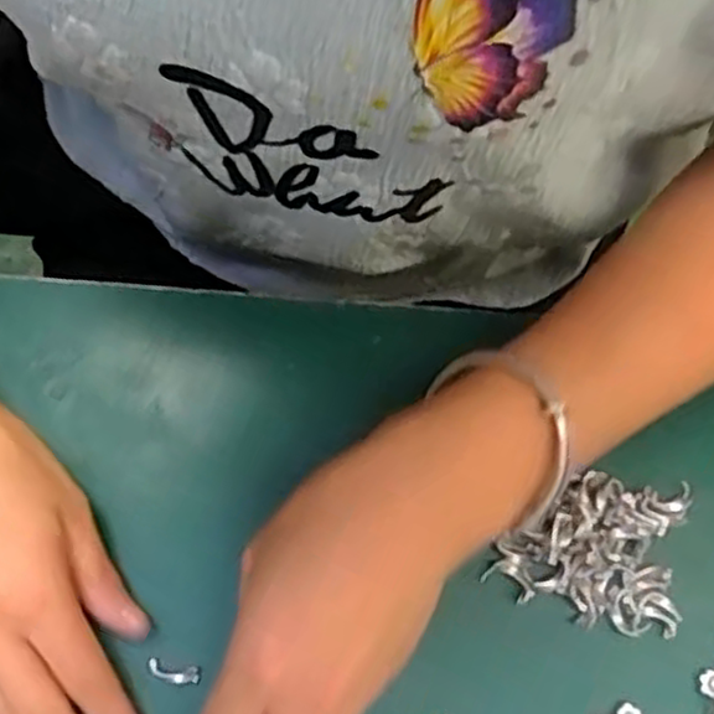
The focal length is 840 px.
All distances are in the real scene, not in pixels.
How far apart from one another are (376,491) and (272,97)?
0.122 meters

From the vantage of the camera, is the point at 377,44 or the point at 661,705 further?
the point at 661,705

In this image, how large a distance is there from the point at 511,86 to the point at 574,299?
0.118 m

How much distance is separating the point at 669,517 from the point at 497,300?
0.181 m

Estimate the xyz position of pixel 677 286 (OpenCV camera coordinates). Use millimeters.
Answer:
(107, -23, 302)

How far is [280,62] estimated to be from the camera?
21.6 cm

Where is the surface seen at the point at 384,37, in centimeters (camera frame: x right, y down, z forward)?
(0.6, -7.5, 20.6)

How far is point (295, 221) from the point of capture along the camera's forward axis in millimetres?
311

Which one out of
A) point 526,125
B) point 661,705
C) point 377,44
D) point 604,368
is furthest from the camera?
point 661,705

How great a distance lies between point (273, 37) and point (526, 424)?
0.141 metres

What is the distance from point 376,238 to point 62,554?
0.518ft

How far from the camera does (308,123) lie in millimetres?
238

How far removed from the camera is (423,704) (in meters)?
0.315

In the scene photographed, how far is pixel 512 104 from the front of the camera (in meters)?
0.222

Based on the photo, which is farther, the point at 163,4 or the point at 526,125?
the point at 526,125

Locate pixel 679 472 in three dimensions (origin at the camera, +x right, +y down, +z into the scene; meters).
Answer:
(0.131, 0.049, 0.359)

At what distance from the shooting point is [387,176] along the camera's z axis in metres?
0.264

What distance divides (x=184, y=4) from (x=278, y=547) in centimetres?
15.9

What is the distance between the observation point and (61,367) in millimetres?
340

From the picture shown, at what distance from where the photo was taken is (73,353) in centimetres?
34.3

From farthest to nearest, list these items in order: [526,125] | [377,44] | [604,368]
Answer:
1. [604,368]
2. [526,125]
3. [377,44]

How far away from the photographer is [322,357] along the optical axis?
0.349 m

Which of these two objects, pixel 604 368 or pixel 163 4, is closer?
pixel 163 4
